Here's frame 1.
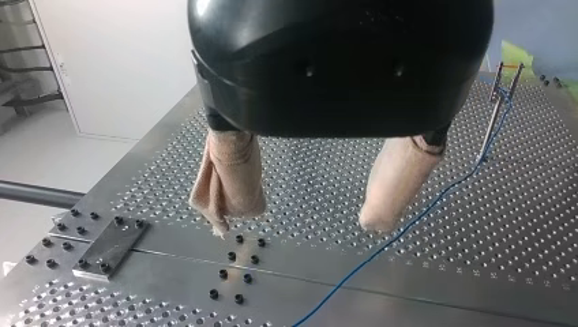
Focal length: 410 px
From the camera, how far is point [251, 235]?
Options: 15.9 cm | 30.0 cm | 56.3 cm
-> 56.3 cm
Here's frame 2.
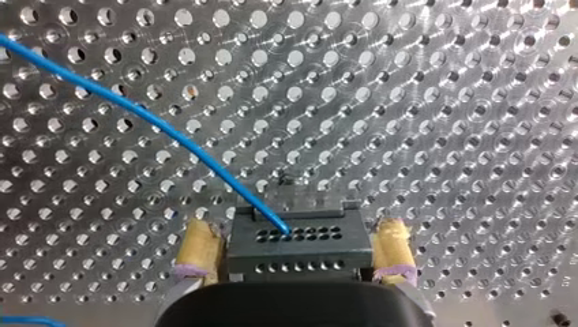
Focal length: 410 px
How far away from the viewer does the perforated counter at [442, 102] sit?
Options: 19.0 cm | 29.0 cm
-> 29.0 cm
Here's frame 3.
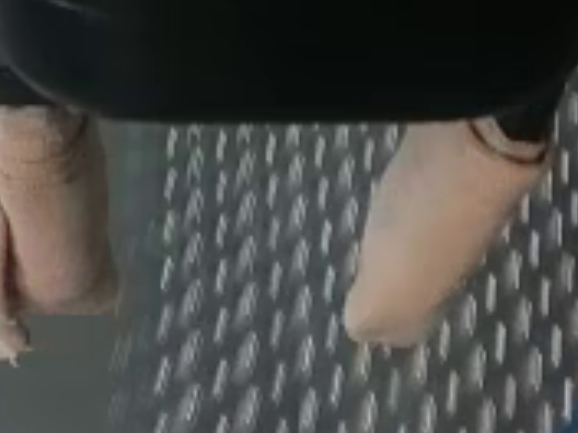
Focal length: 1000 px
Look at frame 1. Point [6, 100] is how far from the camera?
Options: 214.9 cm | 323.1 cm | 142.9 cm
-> 214.9 cm
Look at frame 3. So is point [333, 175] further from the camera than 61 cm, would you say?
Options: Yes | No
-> No
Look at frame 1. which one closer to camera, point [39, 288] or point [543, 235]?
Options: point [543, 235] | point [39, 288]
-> point [39, 288]
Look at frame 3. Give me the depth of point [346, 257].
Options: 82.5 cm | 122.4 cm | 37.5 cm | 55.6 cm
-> 37.5 cm
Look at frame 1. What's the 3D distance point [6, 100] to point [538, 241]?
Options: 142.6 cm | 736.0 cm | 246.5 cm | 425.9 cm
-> 246.5 cm
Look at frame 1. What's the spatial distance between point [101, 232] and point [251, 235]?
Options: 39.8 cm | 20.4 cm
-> 20.4 cm
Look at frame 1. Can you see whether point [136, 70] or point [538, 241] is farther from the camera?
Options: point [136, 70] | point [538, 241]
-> point [136, 70]
